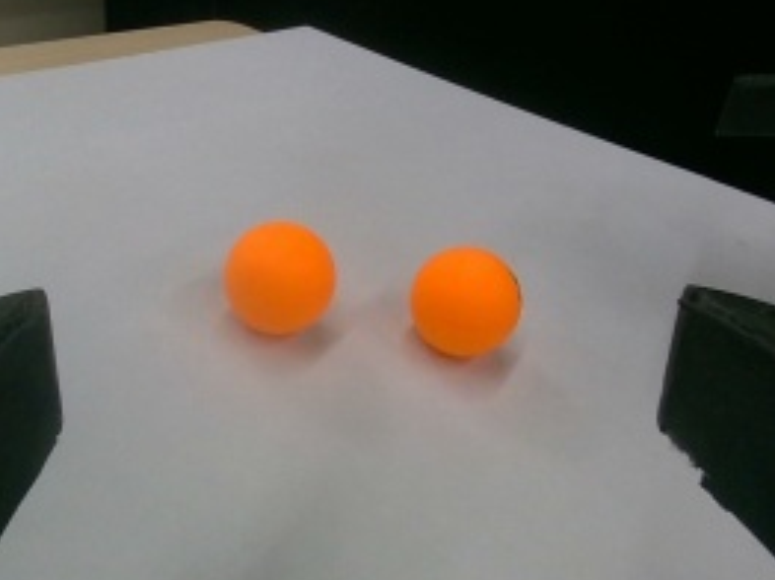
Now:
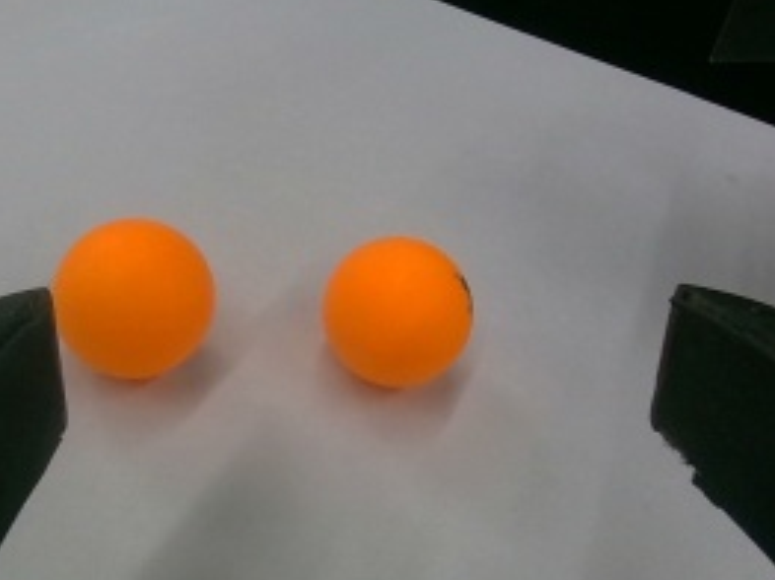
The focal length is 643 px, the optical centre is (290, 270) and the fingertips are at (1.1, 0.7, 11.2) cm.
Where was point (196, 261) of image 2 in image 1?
[325, 255]
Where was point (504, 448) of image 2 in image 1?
[546, 409]
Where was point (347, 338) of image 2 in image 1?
[427, 319]
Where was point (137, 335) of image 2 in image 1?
[285, 297]
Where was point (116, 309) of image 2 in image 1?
[271, 278]
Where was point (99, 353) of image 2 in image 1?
[252, 314]
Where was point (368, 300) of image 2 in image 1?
[444, 289]
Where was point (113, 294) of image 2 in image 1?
[270, 268]
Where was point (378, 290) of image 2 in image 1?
[453, 279]
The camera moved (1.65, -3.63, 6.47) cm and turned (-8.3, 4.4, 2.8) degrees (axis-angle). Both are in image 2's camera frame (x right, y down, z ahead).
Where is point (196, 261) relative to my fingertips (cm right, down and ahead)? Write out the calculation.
In image 1: (325, 255)
Lens distortion: small
With the camera's turn undone = (325, 255) rotated by (8.3, -4.4, -2.8) degrees = (273, 160)
Shift in y = 160 - 261 = -101 px
Pixels from centre = 160 - 270 = -110 px
Depth = (focal length · move down - pixels from centre · move ahead) / shift = (643 · (-3.63) - (-110) · 6.47) / (-101) = (-2334.09 - (-711.7)) / (-101) = -1622.39 / (-101) = 16.1 cm
Right of the camera = (x - centre x) · depth / focal length = (196 - 290) · 16.1 / 643 = -2.4 cm
Down from the camera = (y - centre y) · depth / focal length = (261 - 270) · 16.1 / 643 = -0.2 cm
Offset = (right, down, depth) - fingertips = (-2.4, -0.2, 16.1) - (1.1, 0.7, 11.2) = (-3.5, -0.9, 4.9) cm
Between the fingers? no
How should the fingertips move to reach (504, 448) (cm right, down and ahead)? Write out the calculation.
In image 1: (546, 409)
Lens distortion: small
With the camera's turn undone = (546, 409) rotated by (8.3, -4.4, -2.8) degrees = (490, 301)
Shift in y = 301 - 448 = -147 px
Pixels from centre = 301 - 270 = 31 px
Depth = (focal length · move down - pixels from centre · move ahead) / shift = (643 · (-3.63) - 31 · 6.47) / (-147) = (-2334.09 - 200.57) / (-147) = -2534.66 / (-147) = 17.2 cm
Right of the camera = (x - centre x) · depth / focal length = (504 - 290) · 17.2 / 643 = 5.7 cm
Down from the camera = (y - centre y) · depth / focal length = (448 - 270) · 17.2 / 643 = 4.8 cm
Offset = (right, down, depth) - fingertips = (5.7, 4.8, 17.2) - (1.1, 0.7, 11.2) = (4.6, 4.1, 6.0) cm
Between the fingers? no
